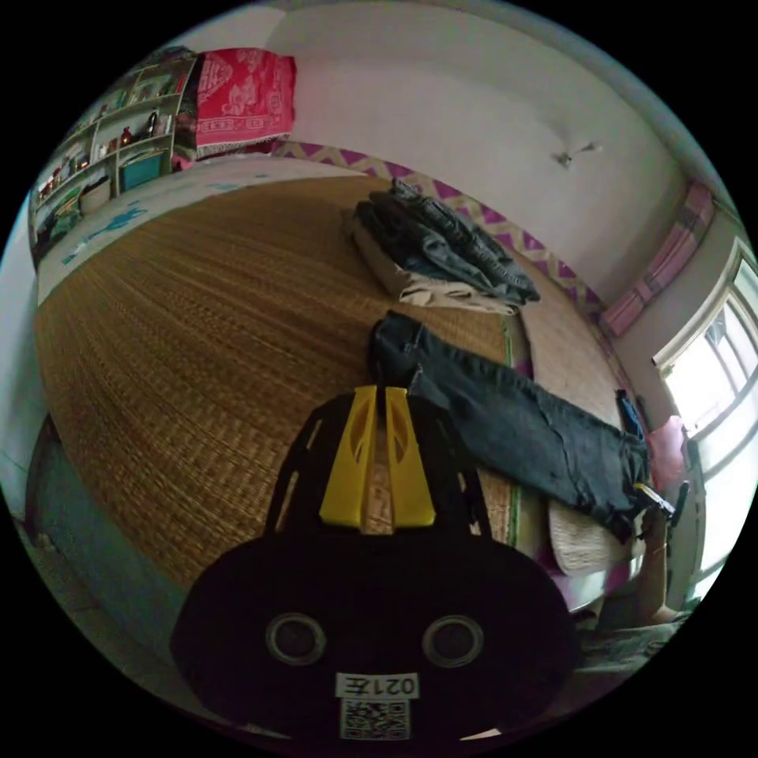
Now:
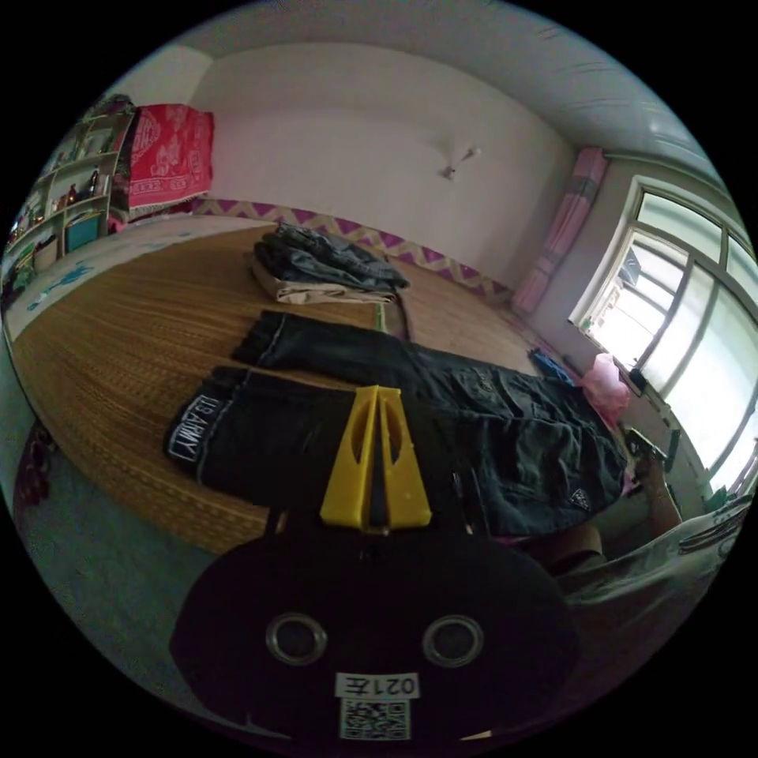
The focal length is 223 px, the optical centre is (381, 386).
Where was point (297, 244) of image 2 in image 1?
[430, 222]
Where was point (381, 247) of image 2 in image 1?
[480, 221]
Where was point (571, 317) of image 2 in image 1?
[655, 357]
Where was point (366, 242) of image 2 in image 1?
[465, 212]
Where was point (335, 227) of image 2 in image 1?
[432, 189]
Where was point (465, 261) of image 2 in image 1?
[564, 259]
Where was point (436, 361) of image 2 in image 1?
[554, 412]
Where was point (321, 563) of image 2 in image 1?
on the gripper
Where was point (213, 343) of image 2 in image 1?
[312, 369]
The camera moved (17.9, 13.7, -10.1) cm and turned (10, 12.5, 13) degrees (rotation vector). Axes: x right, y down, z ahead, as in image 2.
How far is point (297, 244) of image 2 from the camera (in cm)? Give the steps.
Same point in image 1: (430, 222)
Lens distortion: too large to triangulate
Depth ≈ 52.2 cm
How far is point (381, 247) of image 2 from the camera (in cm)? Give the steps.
Same point in image 1: (480, 221)
Lens distortion: too large to triangulate
Depth ≈ 205.7 cm
